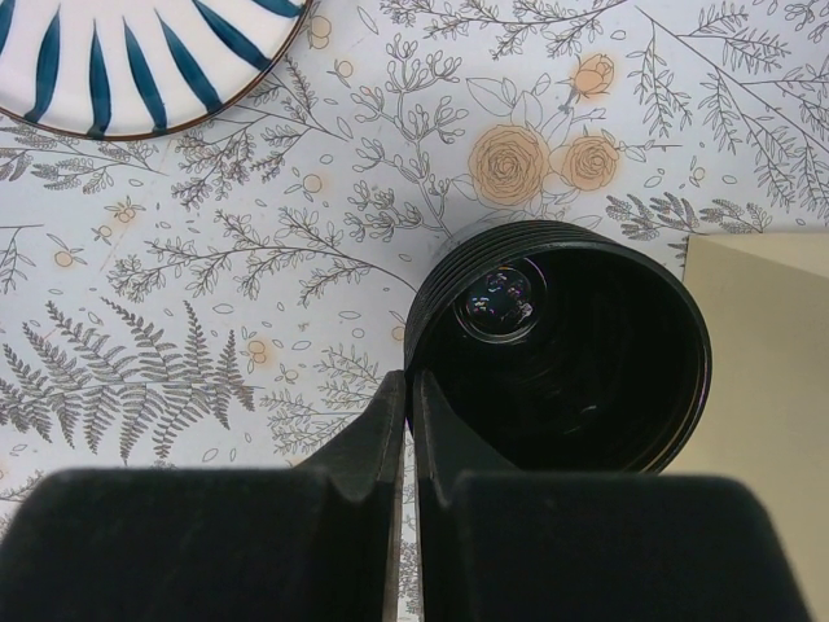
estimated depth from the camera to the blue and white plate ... 0.22 m.
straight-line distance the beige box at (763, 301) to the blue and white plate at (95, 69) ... 0.31 m.
